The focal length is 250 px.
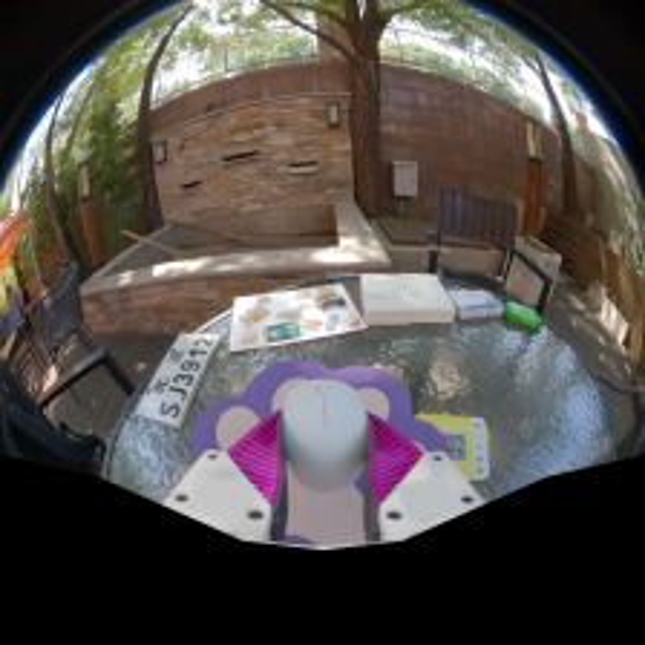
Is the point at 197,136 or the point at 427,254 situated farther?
the point at 197,136

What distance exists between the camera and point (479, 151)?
2.290 m

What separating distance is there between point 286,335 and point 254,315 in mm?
87

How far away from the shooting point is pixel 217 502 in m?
0.072

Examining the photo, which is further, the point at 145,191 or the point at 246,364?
the point at 145,191

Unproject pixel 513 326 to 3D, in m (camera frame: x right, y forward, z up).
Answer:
(0.357, 0.369, -0.010)

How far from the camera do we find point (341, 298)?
0.467m

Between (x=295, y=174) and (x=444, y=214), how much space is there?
80.70 inches

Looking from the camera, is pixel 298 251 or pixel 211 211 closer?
pixel 298 251

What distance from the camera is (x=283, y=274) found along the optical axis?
1.276m

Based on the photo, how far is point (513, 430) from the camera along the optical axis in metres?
0.218

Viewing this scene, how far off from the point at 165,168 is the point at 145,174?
1.037 ft

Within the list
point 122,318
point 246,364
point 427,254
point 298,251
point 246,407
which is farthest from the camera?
point 427,254

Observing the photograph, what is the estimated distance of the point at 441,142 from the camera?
2.322 meters

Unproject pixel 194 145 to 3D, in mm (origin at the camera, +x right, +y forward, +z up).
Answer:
(-1573, 2184, 2157)

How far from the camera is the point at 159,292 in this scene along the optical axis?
136.4cm

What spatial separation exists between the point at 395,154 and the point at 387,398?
10.442 ft

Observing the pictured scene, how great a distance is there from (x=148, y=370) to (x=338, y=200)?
259.2 cm

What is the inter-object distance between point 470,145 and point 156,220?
4.414m

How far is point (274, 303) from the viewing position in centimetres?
46.3

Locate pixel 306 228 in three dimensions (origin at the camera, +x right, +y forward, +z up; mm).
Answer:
(-198, 2938, 1134)

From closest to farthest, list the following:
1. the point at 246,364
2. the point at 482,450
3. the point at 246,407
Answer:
the point at 482,450 → the point at 246,407 → the point at 246,364

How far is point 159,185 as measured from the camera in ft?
8.067
